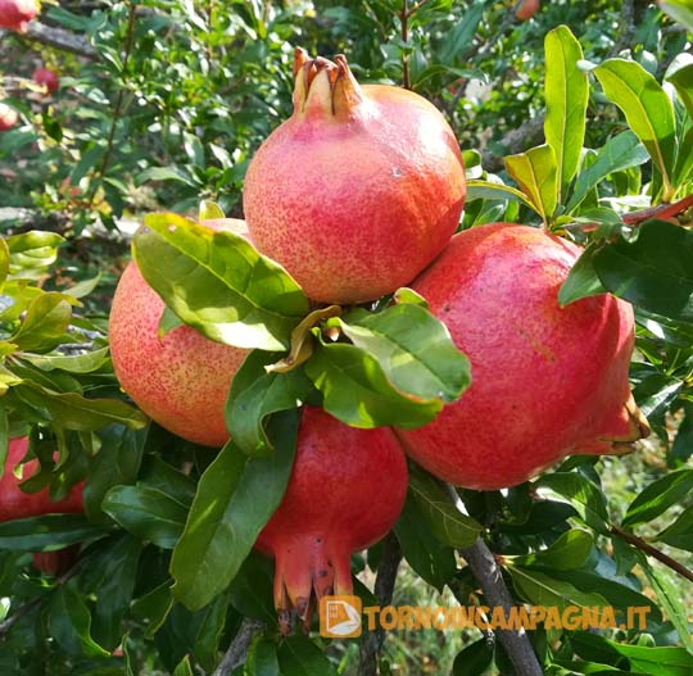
Does the pomegranate crown at 324,86 or the branch at 59,40 sit farther from the camera?
Answer:
branch
i need the depth for the ripe red pomegranate at 524,362
Give it in inches.
Answer:
15.3
Need to know the nearer one: the point at 517,541 or the green leaf at 230,513.
Answer:
green leaf at 230,513
Checking: how far is the point at 517,541 from the pomegranate crown at 324,86 in inches?
Answer:
11.7
Let me know the depth of the point at 687,299. Give it in inches.
Answer:
16.1
Depth of the point at 692,261 from the viewer in inches?
Answer:
15.7
please estimate depth for the point at 443,180
Give it in inches.
Answer:
16.1
